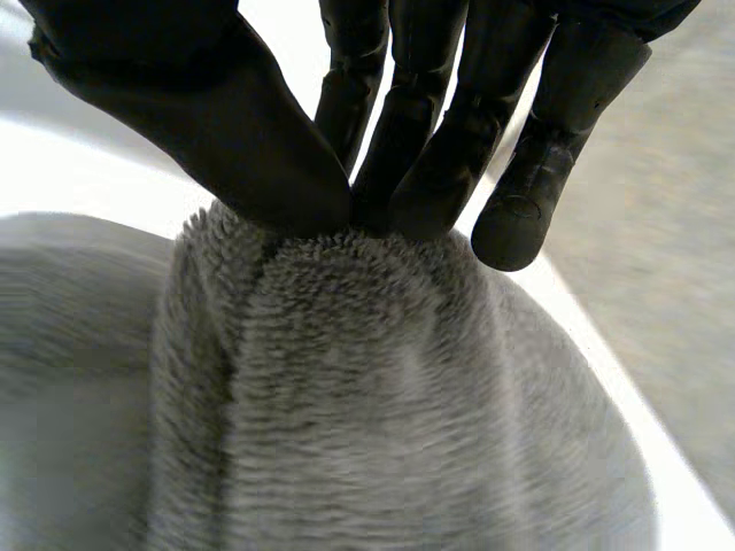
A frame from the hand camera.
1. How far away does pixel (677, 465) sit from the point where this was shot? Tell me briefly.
I'd estimate 52.6 cm.
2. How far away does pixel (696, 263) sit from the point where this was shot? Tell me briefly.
I'd estimate 60.1 cm.
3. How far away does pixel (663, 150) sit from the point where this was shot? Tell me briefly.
I'd estimate 66.6 cm.
